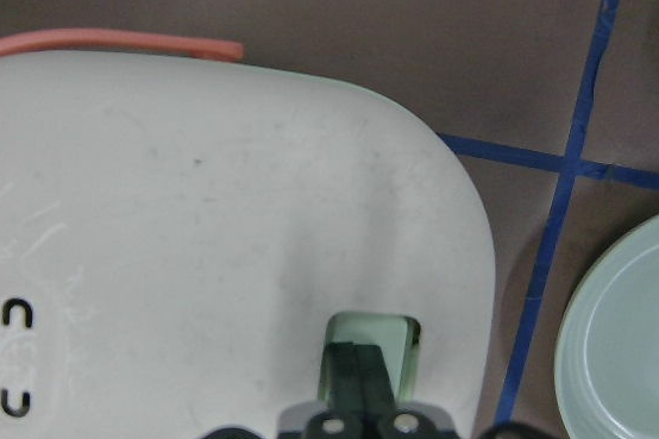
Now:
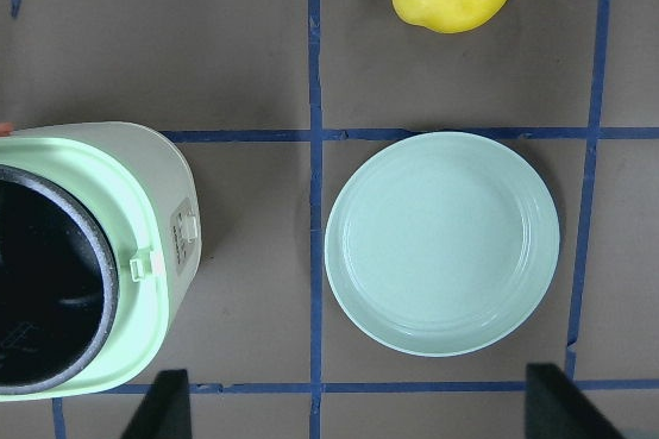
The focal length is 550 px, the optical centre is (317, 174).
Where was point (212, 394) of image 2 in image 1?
out of view
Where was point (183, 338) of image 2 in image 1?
hidden
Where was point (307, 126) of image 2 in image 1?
[560, 151]
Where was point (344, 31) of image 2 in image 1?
[646, 28]
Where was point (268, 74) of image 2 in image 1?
[525, 66]
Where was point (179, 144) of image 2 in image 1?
hidden
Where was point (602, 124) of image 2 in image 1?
out of view
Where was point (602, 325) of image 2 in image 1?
out of view
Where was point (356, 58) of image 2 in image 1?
[652, 69]
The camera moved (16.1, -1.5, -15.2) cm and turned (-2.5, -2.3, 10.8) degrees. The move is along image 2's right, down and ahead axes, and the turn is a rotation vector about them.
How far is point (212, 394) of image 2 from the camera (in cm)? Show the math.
In image 1: out of view, so can't triangulate
Estimated depth ≈ 52.3 cm
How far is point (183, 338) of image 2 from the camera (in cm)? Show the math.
In image 1: hidden, so can't triangulate
Estimated depth ≈ 51.1 cm
